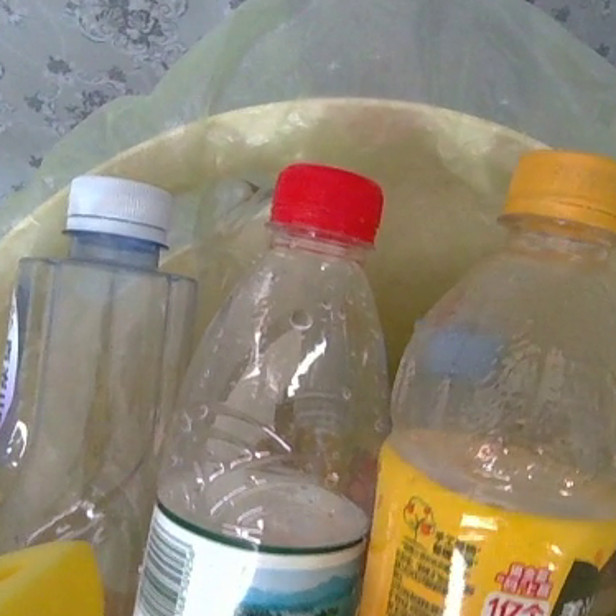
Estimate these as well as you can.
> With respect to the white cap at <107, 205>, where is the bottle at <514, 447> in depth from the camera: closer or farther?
Closer
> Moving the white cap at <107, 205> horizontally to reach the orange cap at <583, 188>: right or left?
Right
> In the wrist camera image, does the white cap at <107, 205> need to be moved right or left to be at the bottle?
Right
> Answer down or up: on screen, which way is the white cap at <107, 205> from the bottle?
Up
